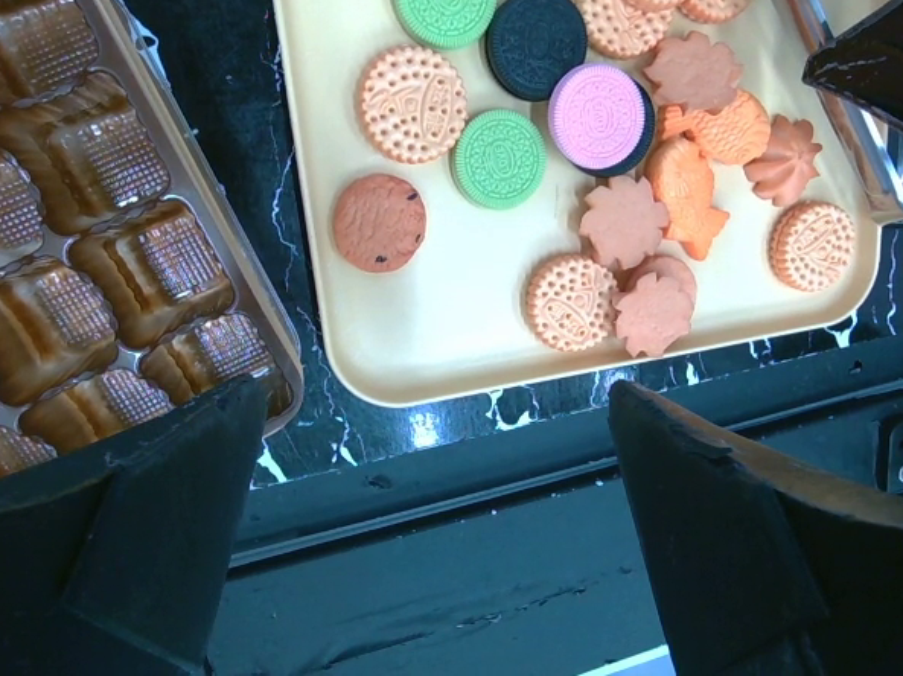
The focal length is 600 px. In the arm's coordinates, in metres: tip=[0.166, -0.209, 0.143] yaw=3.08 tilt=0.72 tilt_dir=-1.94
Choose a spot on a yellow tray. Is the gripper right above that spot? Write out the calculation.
Yellow tray: pixel (416, 326)
Going straight down, the gripper lands at: (368, 307)
Error right in the image: about 0.023 m
Error up in the image: about -0.010 m
Image right, in the arm's axes = (cos(yaw), sin(yaw)) = (cos(3.08), sin(3.08)) = (-0.998, 0.062)
Image up, in the arm's axes = (-sin(yaw), cos(yaw)) = (-0.062, -0.998)
Move = error right * image right + error up * image up = 0.023 * (-0.998, 0.062) + (-0.010) * (-0.062, -0.998) = (-0.022, 0.011) m
New position = tip + move = (0.166, -0.209) + (-0.022, 0.011) = (0.144, -0.198) m
Distance to move = sqrt((-0.022)^2 + 0.011^2) = 0.025 m
Lined up (within 0.02 m)? 0.025 >= 0.02, so no
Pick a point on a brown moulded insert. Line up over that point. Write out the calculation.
Brown moulded insert: pixel (81, 248)
Going straight down, the gripper lands at: (368, 307)
Error right in the image: about -0.102 m
Error up in the image: about 0.031 m
Image right, in the arm's axes = (cos(yaw), sin(yaw)) = (cos(3.08), sin(3.08)) = (-0.998, 0.062)
Image up, in the arm's axes = (-sin(yaw), cos(yaw)) = (-0.062, -0.998)
Move = error right * image right + error up * image up = -0.102 * (-0.998, 0.062) + 0.031 * (-0.062, -0.998) = (0.100, -0.037) m
New position = tip + move = (0.166, -0.209) + (0.100, -0.037) = (0.266, -0.246) m
Distance to move = sqrt(0.100^2 + (-0.037)^2) = 0.107 m
Lined up to begin with (within 0.02 m)? 0.107 >= 0.02, so no
